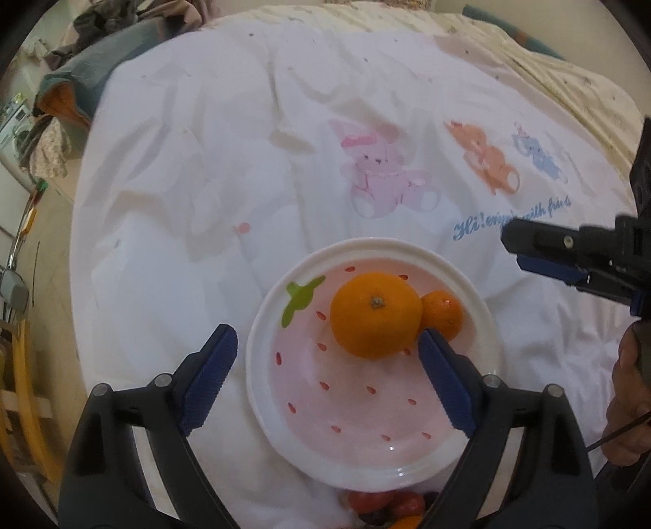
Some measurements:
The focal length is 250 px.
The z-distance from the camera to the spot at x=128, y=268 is 6.9 inches.
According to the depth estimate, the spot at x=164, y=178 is 8.5 inches from the camera.
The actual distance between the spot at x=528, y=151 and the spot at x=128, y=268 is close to 22.1 inches.
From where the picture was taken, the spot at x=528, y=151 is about 11.3 inches away.
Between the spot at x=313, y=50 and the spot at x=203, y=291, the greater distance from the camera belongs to the spot at x=313, y=50.
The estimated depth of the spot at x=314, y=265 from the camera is 7.6 inches.
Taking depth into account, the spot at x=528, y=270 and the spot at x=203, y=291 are 10.0 inches apart.
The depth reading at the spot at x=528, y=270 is 5.5 inches.
